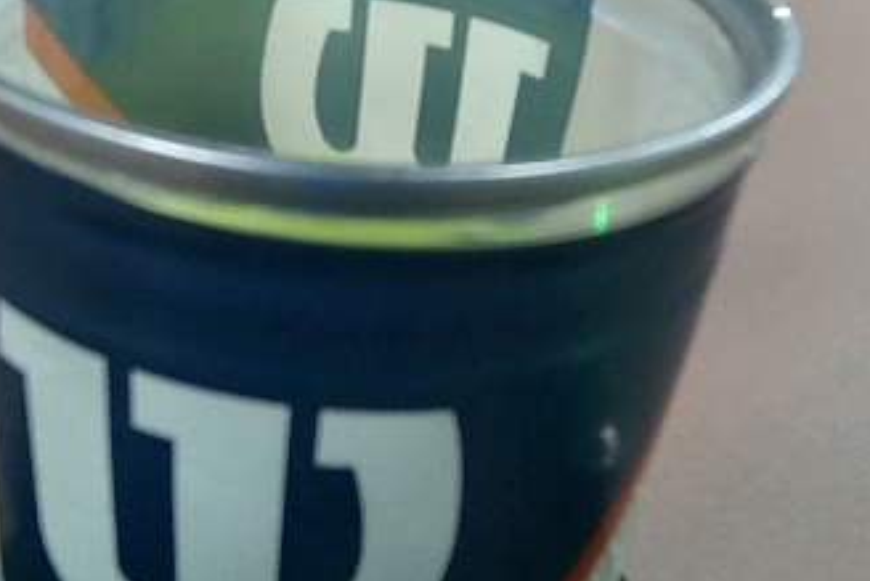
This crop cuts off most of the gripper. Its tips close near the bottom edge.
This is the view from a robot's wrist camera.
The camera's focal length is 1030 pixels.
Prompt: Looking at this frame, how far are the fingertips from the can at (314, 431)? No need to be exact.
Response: About 10 centimetres

